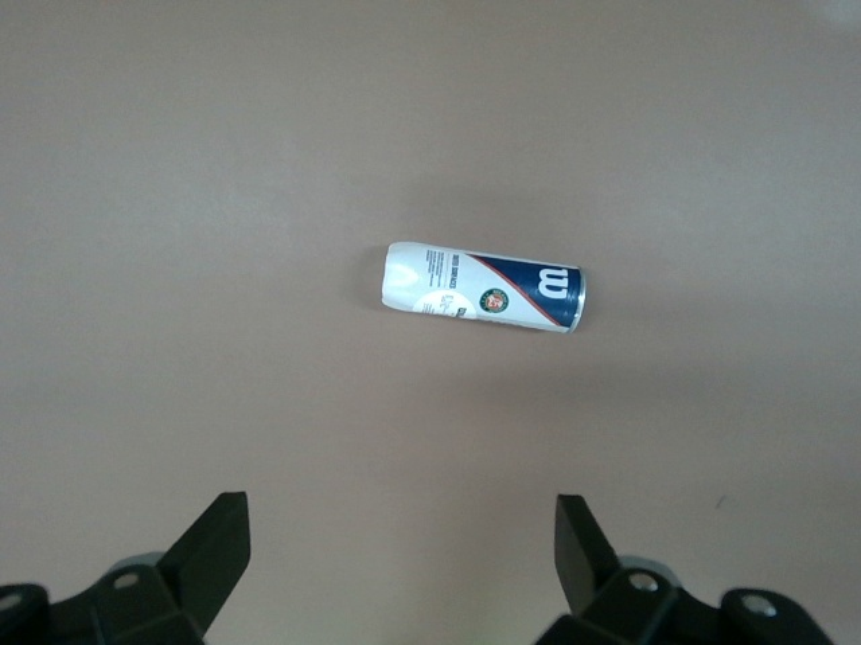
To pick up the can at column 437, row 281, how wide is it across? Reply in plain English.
6.8 cm
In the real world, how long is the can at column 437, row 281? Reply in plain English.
Around 21.0 cm, longest side.
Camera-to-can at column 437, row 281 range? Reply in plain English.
I'd estimate 54.2 cm.
